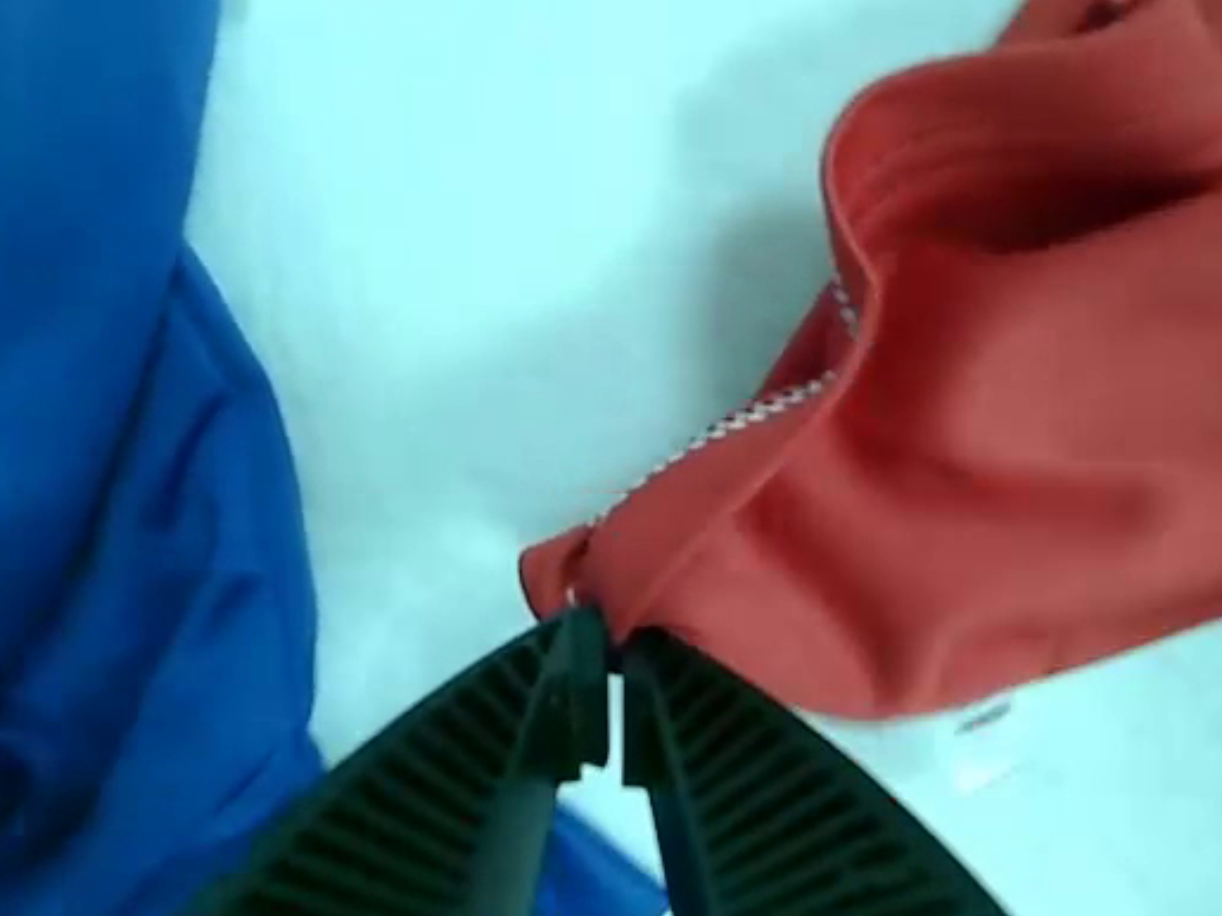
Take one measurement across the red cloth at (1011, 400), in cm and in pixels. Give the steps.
Real size ~ 8.4 cm
Edge pixels: (899, 76), (1100, 655)
Size in pixels = sqrt((1100 - 899)**2 + (655 - 76)**2) = 613 px
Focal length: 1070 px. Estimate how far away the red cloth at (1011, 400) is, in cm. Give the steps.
Depth = focal length * real size / size in pixels = 1070 * 8.4 / 613 = 14.7 cm
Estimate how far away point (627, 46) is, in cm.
14.2
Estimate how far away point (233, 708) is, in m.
0.15
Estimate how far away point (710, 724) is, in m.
0.11
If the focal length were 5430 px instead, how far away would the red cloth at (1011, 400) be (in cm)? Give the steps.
Depth = focal length * real size / size in pixels = 5430 * 8.4 / 613 = 74.4 cm
